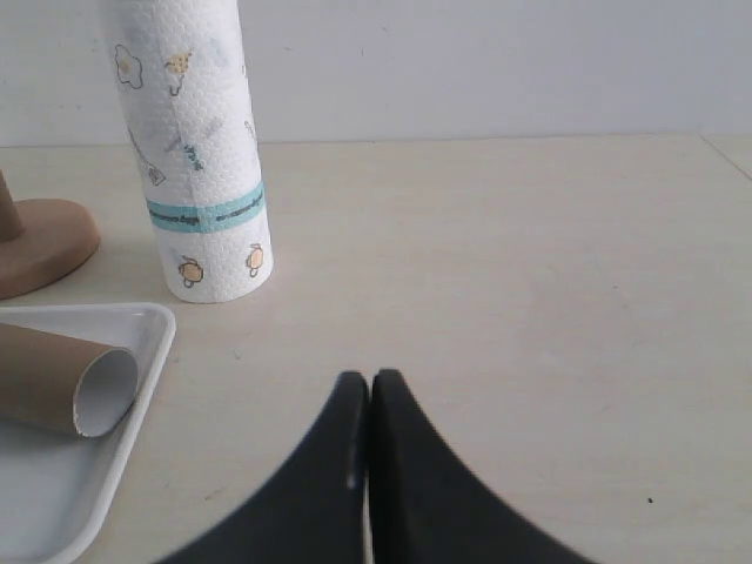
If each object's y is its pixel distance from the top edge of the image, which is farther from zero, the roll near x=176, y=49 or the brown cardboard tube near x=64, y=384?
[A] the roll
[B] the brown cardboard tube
B
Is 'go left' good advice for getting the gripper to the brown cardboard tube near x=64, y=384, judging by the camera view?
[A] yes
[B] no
A
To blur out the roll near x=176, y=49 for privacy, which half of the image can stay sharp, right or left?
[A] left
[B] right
B
